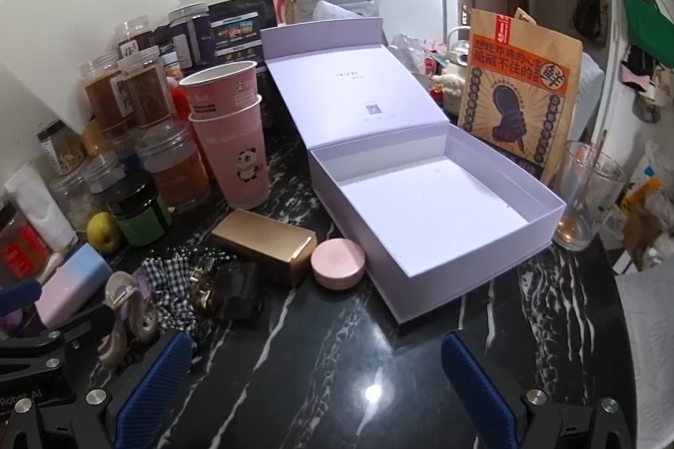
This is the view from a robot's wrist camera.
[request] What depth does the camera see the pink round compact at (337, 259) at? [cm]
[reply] The pink round compact at (337, 259) sits about 27.7 cm away.
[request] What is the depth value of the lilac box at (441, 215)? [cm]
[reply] 33.3 cm or so.
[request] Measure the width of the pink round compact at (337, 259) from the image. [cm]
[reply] That'd be about 4.9 cm.
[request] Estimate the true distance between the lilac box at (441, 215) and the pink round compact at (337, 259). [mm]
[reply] Around 146 mm, point to point.
